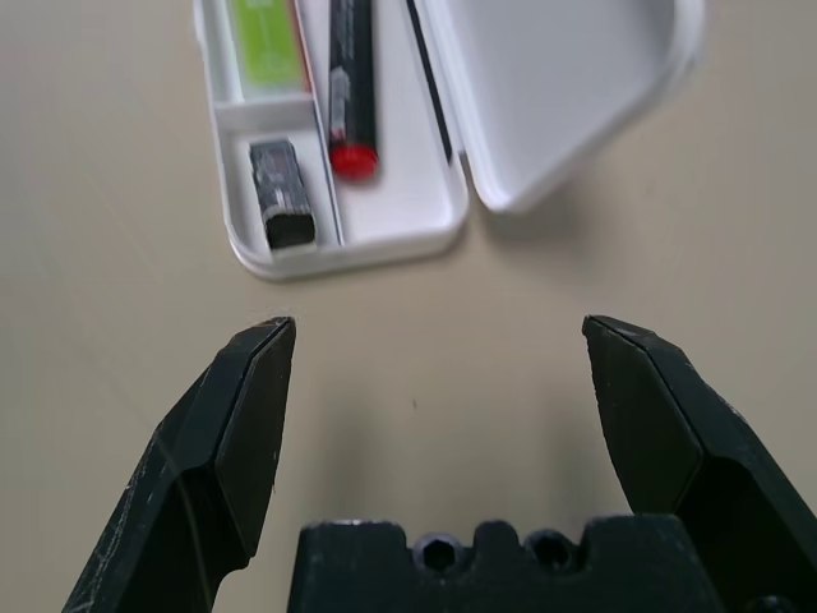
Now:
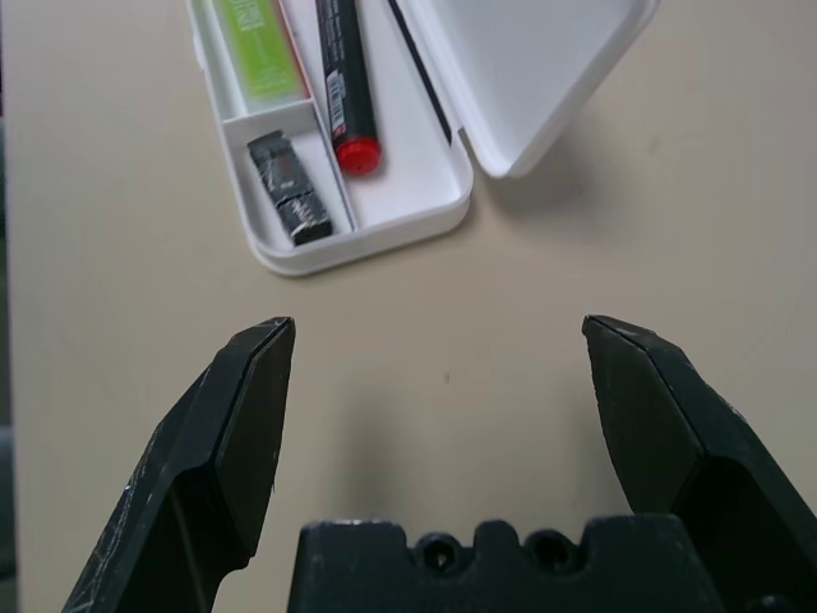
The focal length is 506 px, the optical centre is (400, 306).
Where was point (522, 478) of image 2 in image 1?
[477, 512]
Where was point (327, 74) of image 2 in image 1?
[332, 69]
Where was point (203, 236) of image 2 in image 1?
[181, 224]
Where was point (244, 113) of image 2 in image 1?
[240, 99]
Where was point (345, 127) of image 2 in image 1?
[344, 132]
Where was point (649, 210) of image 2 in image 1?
[634, 257]
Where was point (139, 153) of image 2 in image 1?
[121, 124]
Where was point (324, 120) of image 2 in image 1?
[323, 118]
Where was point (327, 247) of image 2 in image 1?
[311, 254]
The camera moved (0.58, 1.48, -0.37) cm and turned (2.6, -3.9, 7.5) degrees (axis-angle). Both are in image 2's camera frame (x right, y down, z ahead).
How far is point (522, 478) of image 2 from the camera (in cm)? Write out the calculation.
Match in image 1: (477, 512)
Lens distortion: small
Corrected for the turn = (477, 512) rotated by (-2.6, 3.9, -7.5) degrees = (543, 528)
Parallax in y = 528 - 478 = 50 px
Pixels from centre = 528 - 306 = 222 px
Depth = (focal length * move down - pixels from centre * move ahead) / parallax = (506 * 1.48 - 222 * (-0.37)) / 50 = (748.88 - (-82.14)) / 50 = 831.02 / 50 = 16.6 cm
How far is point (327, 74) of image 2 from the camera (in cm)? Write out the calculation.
Match in image 1: (332, 69)
Lens distortion: small
Corrected for the turn = (332, 69) rotated by (-2.6, 3.9, -7.5) degrees = (340, 107)
Parallax in y = 107 - 74 = 33 px
Pixels from centre = 107 - 306 = -199 px
Depth = (focal length * move down - pixels from centre * move ahead) / parallax = (506 * 1.48 - (-199) * (-0.37)) / 33 = (748.88 - 73.63) / 33 = 675.25 / 33 = 20.5 cm
